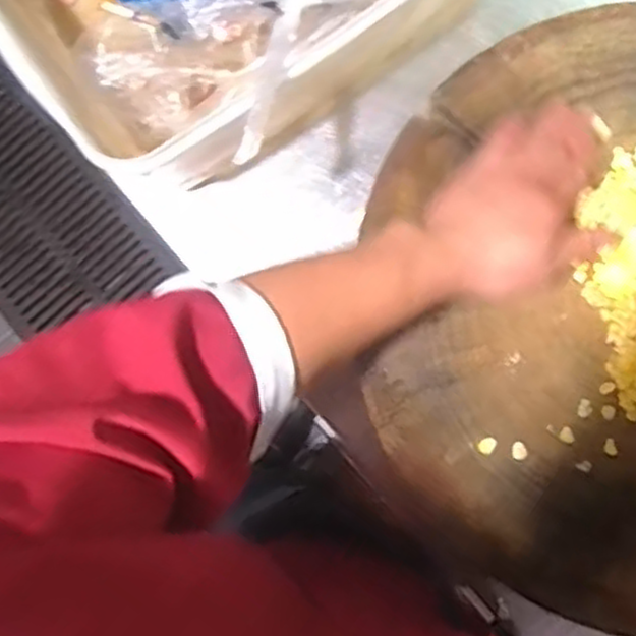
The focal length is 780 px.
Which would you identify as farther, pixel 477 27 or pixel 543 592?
pixel 477 27

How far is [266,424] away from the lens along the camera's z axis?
0.459 metres

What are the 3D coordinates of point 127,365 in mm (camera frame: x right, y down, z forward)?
(-90, 21, 407)

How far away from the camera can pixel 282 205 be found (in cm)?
67.9

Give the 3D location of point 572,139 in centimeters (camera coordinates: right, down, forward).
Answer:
(18.9, -13.2, 55.0)

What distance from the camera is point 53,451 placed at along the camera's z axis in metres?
0.347

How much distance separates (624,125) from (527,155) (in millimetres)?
92

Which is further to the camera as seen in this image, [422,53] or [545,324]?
[422,53]

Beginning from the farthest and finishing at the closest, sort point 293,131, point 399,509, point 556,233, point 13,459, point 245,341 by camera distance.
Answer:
point 399,509 → point 293,131 → point 556,233 → point 245,341 → point 13,459

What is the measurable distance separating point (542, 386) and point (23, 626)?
376 millimetres

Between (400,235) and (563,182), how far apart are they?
128 millimetres

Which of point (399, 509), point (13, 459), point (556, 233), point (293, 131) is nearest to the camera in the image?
point (13, 459)

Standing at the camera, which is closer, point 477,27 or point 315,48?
point 315,48

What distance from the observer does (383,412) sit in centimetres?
56.5

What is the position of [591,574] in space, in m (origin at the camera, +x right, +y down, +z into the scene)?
(0.185, 0.171, 0.526)

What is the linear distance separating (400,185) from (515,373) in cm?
16.1

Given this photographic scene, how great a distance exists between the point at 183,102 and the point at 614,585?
1.657ft

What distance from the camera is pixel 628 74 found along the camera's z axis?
1.845ft

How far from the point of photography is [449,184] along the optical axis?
1.821ft

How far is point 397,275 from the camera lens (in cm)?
48.6

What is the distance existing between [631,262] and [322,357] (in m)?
0.250

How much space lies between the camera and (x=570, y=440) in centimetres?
54.9

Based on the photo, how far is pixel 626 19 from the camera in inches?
22.16
